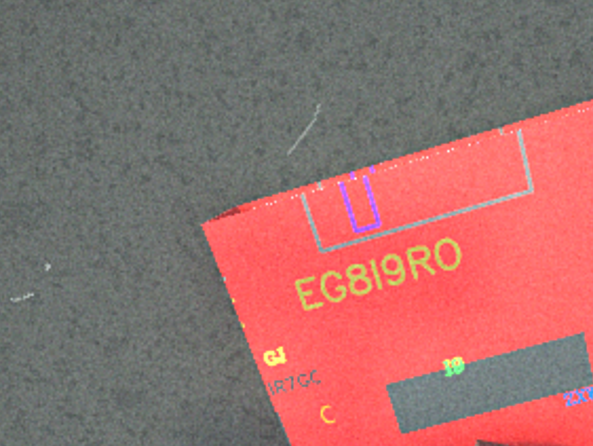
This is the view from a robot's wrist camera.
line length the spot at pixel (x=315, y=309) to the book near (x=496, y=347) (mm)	52
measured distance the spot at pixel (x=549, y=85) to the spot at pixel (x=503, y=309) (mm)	69
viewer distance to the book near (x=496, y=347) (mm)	163
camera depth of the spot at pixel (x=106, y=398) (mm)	222
